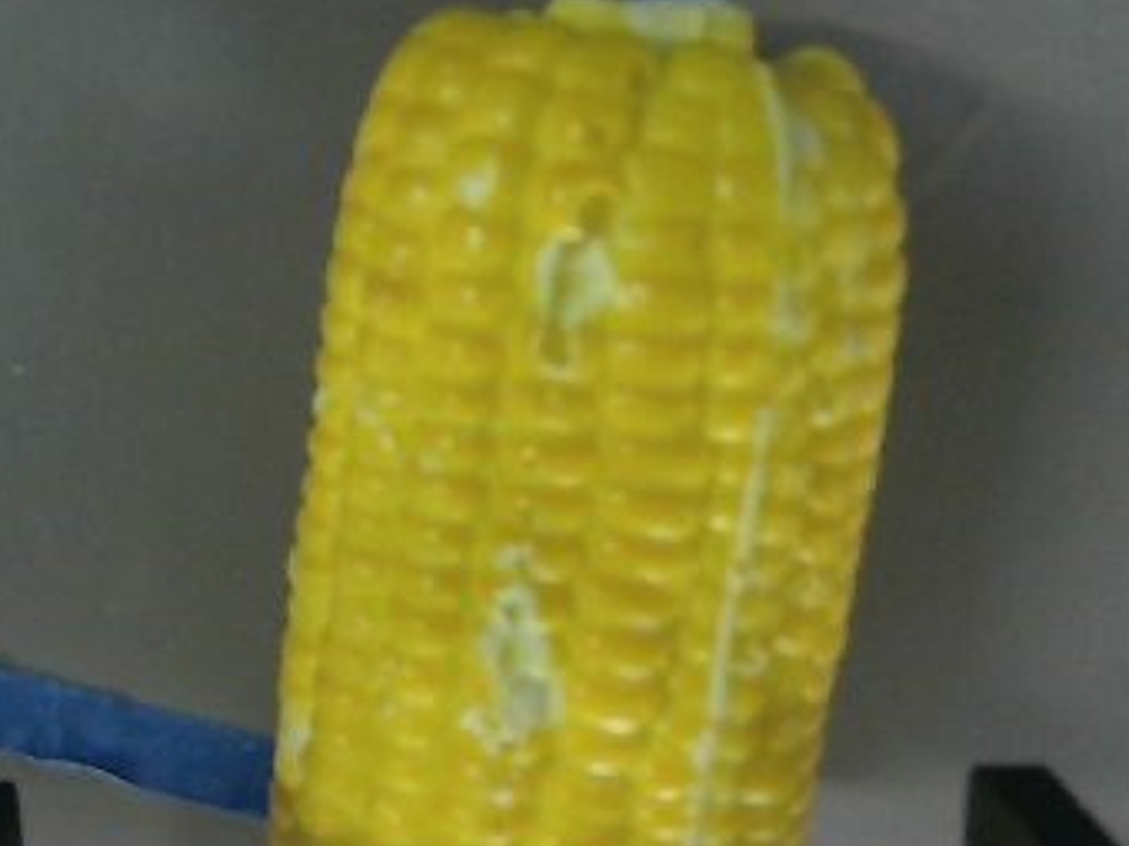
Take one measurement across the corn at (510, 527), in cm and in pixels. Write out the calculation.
True span ≈ 4.8 cm
Edges: (305, 501), (857, 572)
Span in the image = √((857 − 305)² + (572 − 501)²) = 557 px
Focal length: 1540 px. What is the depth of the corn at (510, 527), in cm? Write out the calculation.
Depth = focal length × true span / span in the image = 1540 × 4.8 / 557 = 13.3 cm
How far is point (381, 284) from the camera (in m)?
0.129
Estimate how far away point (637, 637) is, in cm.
12.1
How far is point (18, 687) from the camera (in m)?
0.174
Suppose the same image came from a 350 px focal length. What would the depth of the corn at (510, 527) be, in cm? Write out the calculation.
Depth = focal length × true span / span in the image = 350 × 4.8 / 557 = 3.0 cm
